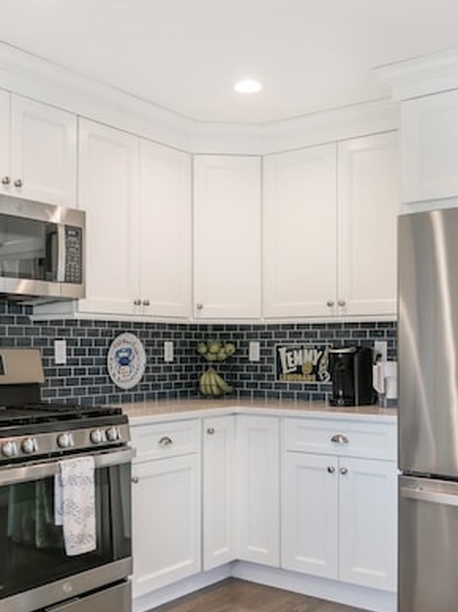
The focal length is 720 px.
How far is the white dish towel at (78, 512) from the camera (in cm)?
276.8
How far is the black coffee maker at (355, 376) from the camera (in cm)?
369.5
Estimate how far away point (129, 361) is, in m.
4.012
